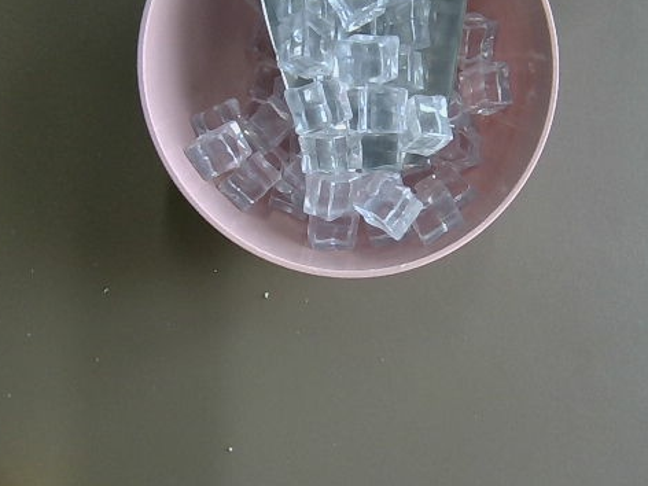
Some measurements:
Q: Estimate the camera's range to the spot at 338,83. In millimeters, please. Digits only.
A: 305
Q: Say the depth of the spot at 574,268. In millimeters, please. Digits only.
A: 399
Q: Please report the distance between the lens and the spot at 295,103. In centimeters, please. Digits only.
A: 31
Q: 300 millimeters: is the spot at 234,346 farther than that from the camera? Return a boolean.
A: true
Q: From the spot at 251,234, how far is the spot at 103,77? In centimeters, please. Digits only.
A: 16
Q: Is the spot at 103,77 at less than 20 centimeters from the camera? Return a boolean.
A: false
